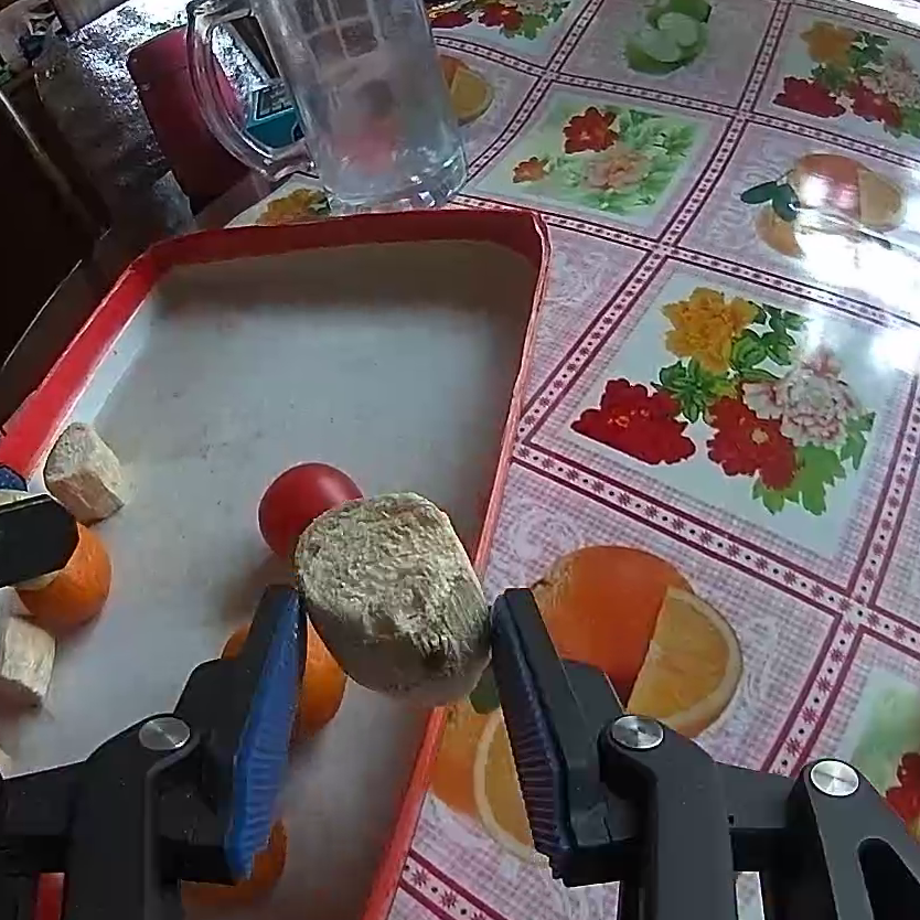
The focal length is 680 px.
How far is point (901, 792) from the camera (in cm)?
11.8
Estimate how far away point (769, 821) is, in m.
0.062
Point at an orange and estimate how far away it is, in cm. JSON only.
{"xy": [73, 598], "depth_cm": 20.4}
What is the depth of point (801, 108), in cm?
29.1
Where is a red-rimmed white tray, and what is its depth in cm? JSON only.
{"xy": [366, 344], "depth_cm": 27.4}
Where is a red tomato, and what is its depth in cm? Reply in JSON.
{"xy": [306, 489], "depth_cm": 19.9}
